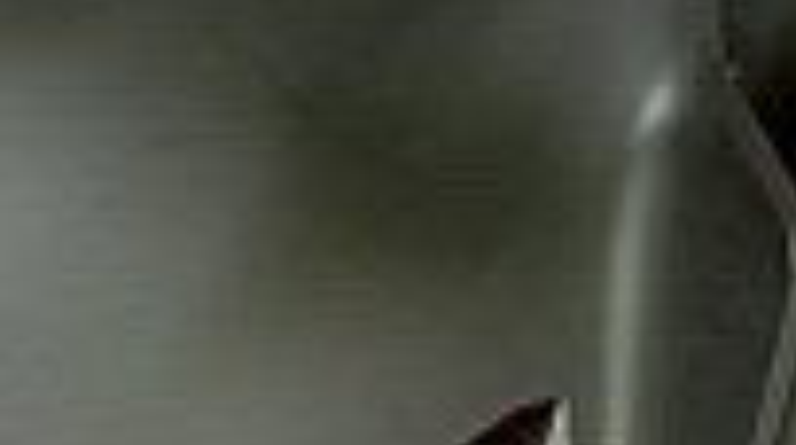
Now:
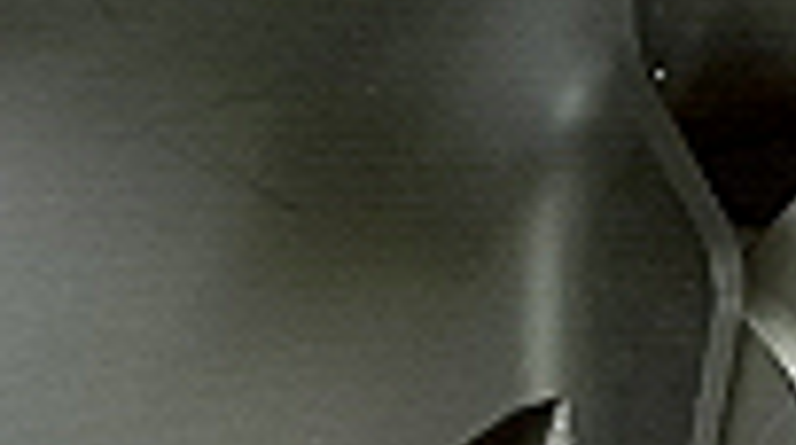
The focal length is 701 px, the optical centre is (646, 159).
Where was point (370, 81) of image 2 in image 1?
[485, 67]
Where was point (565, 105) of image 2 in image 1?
[655, 95]
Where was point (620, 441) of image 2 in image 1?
[688, 417]
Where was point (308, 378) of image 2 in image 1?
[415, 341]
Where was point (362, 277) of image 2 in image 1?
[467, 249]
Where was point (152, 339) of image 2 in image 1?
[287, 297]
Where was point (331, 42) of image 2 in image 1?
[454, 30]
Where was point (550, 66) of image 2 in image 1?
[642, 58]
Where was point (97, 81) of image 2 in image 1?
[258, 59]
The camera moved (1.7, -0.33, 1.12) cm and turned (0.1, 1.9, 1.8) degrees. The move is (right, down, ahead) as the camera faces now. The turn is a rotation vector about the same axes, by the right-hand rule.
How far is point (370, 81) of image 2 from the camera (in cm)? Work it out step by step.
Match in image 1: (485, 67)
Lens distortion: small
Corrected for the turn = (485, 67) rotated by (-0.1, -1.9, -1.8) degrees = (458, 73)
Disparity in x = 458 - 370 = 88 px
Pixels from centre = 458 - 646 = -188 px
Depth = (focal length × move right - pixels from centre × move ahead) / disparity = (701 × 1.7 - (-188) × 1.12) / 88 = (1191.7 - (-210.56)) / 88 = 1402.26 / 88 = 15.9 cm
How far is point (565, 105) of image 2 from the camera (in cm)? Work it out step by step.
Match in image 1: (655, 95)
Lens distortion: small
Corrected for the turn = (655, 95) rotated by (-0.1, -1.9, -1.8) degrees = (630, 96)
Disparity in x = 630 - 565 = 65 px
Pixels from centre = 630 - 646 = -16 px
Depth = (focal length × move right - pixels from centre × move ahead) / disparity = (701 × 1.7 - (-16) × 1.12) / 65 = (1191.7 - (-17.92)) / 65 = 1209.62 / 65 = 18.6 cm
